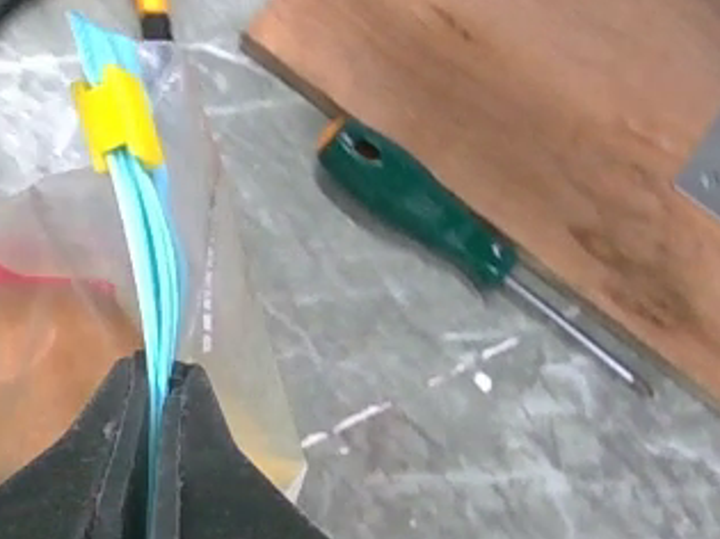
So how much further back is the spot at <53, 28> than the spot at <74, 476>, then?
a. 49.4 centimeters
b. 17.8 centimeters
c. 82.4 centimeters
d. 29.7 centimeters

d.

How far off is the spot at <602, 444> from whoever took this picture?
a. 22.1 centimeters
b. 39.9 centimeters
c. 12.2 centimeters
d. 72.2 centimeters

b.

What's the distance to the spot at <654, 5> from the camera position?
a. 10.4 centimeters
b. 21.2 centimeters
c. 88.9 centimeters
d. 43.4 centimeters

d.

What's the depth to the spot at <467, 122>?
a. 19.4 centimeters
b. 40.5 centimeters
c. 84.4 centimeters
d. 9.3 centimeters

b.

